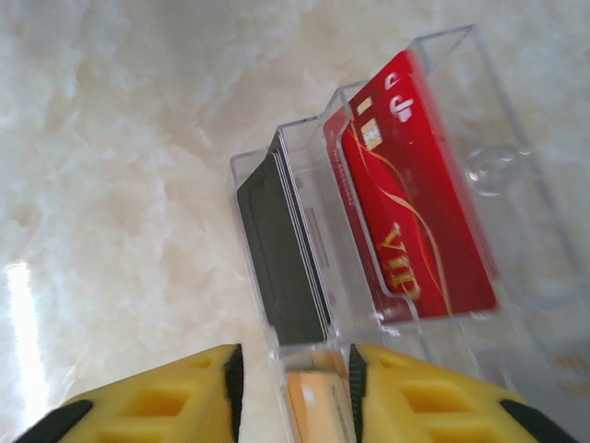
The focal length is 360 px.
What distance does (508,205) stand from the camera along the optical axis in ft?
0.727

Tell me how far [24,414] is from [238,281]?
0.121 m

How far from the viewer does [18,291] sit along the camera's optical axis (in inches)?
7.44

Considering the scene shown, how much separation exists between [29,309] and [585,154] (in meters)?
0.343

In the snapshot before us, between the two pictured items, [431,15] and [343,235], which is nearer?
[343,235]

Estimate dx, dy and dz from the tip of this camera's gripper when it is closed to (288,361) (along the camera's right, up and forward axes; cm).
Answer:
(-0.4, -3.4, 9.1)

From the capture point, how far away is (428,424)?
5.7cm

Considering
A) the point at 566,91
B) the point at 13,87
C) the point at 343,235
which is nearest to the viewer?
the point at 343,235

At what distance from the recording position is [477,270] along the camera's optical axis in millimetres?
111

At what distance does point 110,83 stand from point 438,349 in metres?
0.247

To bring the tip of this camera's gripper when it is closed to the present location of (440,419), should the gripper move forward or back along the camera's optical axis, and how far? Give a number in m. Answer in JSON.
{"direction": "back", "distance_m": 0.035}

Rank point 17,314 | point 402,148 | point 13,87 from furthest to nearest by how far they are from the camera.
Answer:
point 13,87, point 17,314, point 402,148

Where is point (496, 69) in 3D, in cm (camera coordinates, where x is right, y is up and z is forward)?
(13.6, 10.5, 24.3)

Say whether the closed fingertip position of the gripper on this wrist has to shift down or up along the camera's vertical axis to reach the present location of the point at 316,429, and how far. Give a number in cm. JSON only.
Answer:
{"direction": "down", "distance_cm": 5.3}

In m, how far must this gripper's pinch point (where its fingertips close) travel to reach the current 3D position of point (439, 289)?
0.058

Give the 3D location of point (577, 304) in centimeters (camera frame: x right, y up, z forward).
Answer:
(16.6, -4.6, 21.1)

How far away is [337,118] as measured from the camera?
0.152 m

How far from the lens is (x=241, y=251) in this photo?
0.203m

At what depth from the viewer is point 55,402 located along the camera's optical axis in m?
0.179

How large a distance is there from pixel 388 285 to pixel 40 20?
0.262 metres

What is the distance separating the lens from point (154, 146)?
21.3 cm

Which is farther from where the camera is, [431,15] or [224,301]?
[431,15]

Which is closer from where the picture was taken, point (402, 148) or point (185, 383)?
point (185, 383)

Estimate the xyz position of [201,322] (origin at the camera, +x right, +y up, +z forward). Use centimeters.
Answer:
(-5.0, -5.2, 19.3)

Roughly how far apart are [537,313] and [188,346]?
19.8cm

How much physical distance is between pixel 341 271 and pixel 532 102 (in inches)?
7.60

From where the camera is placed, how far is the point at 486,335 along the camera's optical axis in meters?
0.203
